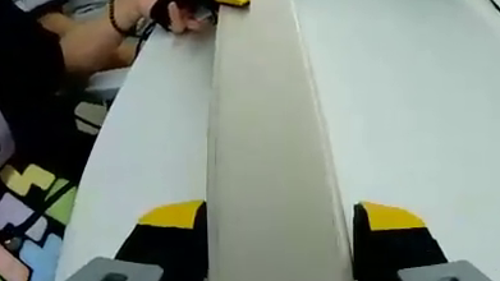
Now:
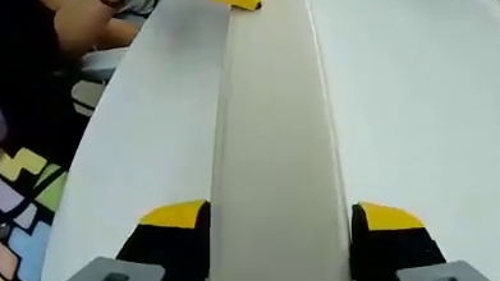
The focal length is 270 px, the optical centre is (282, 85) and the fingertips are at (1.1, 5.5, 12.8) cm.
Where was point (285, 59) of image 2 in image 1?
[276, 70]
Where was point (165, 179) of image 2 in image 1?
[168, 186]
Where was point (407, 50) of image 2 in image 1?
[397, 57]
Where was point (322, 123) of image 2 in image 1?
[314, 125]
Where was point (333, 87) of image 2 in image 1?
[324, 95]
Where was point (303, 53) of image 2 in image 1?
[292, 63]
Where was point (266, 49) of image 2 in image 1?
[258, 62]
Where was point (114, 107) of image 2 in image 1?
[120, 124]
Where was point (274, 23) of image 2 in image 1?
[265, 38]
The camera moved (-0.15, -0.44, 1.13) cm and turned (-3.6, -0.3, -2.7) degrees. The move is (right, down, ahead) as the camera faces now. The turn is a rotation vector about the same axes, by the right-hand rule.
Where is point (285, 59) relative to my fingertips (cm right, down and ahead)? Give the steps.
Same point in image 1: (276, 70)
Lens distortion: small
Corrected for the turn = (276, 70) rotated by (3.6, 0.3, 2.7) degrees = (279, 53)
Parallax in x = 279 - 285 = -6 px, too small to triangulate
Depth ≈ 14.5 cm
Right of the camera = (x - centre x) · depth / focal length = (285 - 282) · 14.5 / 270 = 0.2 cm
Down from the camera = (y - centre y) · depth / focal length = (59 - 85) · 14.5 / 270 = -1.4 cm
Offset = (right, down, depth) - fingertips = (0.2, -1.4, 14.5) - (1.1, 5.5, 12.8) = (-0.9, -6.9, 1.7) cm
Between the fingers? no
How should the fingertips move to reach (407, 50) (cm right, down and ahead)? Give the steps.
Same point in image 1: (397, 57)
Lens distortion: too large to triangulate
Depth ≈ 24.4 cm
Right of the camera ≈ 12.2 cm
Down from the camera ≈ -3.4 cm
Offset = (right, down, depth) - fingertips = (12.2, -3.4, 24.4) - (1.1, 5.5, 12.8) = (11.1, -8.9, 11.6) cm
Between the fingers? no
